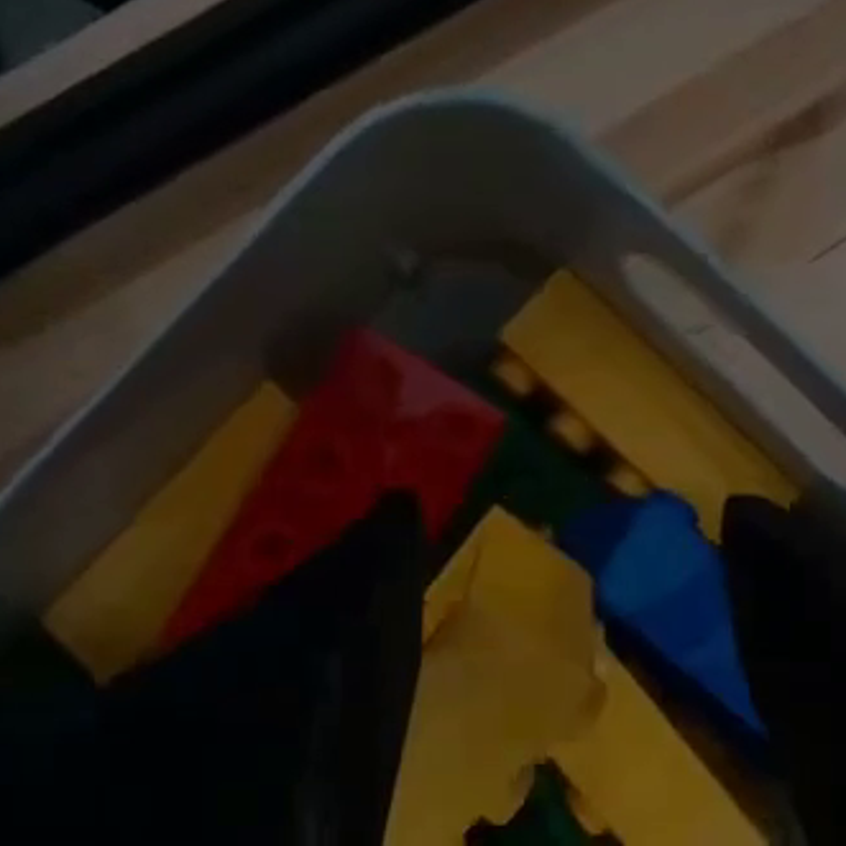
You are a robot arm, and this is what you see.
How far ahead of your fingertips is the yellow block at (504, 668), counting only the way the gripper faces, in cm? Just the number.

0.8

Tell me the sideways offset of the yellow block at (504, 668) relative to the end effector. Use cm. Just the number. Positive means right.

-1.1

